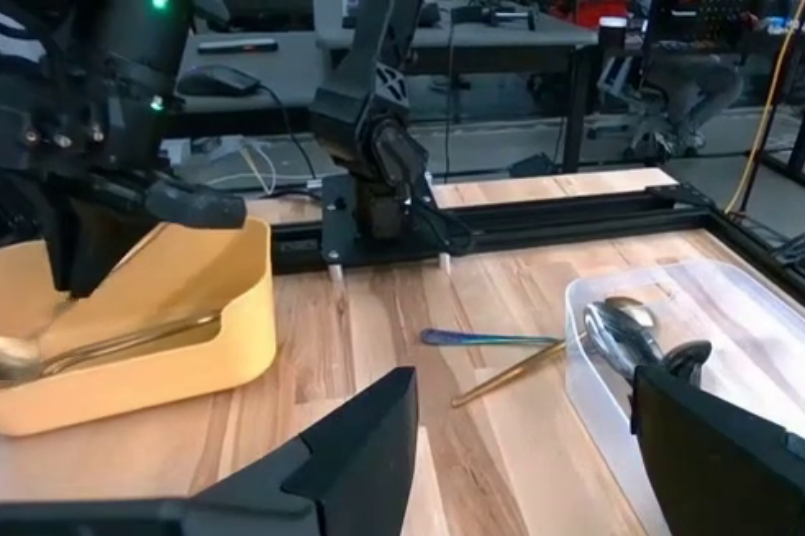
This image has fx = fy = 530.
- To protect a centred gripper from the yellow bin at (197, 272), on which side should a bumper pad go, left or right?
- left
- Which half of a non-mirrored copy of this photo contains the part of the yellow bin at (197, 272), left or right?
- left
